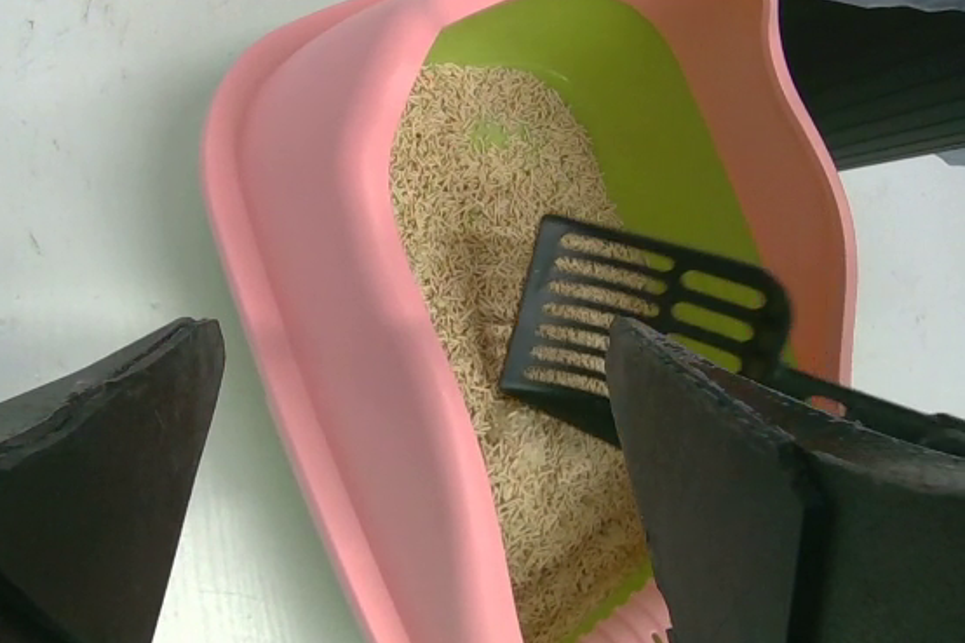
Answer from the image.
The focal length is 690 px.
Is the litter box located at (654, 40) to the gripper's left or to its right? I'm going with right.
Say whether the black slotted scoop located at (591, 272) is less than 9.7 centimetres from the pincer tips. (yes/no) no
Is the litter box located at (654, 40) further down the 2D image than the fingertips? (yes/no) No.
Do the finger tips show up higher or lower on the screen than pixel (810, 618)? The finger tips are higher in the photo.
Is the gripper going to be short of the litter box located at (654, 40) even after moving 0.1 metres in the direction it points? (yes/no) yes
